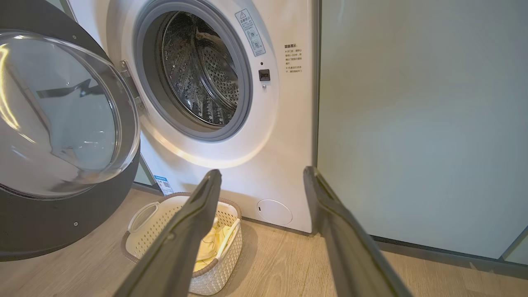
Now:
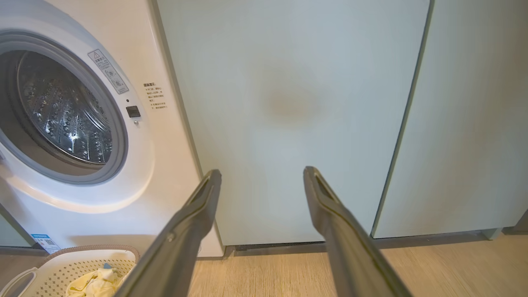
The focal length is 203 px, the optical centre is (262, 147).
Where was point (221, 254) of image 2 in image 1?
[310, 230]
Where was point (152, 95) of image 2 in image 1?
[290, 57]
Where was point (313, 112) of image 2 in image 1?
[480, 91]
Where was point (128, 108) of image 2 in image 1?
[260, 71]
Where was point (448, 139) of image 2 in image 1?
out of view
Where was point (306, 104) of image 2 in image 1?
[474, 80]
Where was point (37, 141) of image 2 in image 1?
[171, 100]
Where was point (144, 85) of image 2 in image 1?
[285, 46]
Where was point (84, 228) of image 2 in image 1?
[196, 178]
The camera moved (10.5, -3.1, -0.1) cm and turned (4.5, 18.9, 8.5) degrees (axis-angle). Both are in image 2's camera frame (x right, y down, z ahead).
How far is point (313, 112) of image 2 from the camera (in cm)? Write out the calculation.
In image 1: (480, 91)
Lens distortion: too large to triangulate
Estimated depth ≈ 37.4 cm
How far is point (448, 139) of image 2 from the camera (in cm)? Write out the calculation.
In image 1: out of view, so can't triangulate
Estimated depth ≈ 39.9 cm
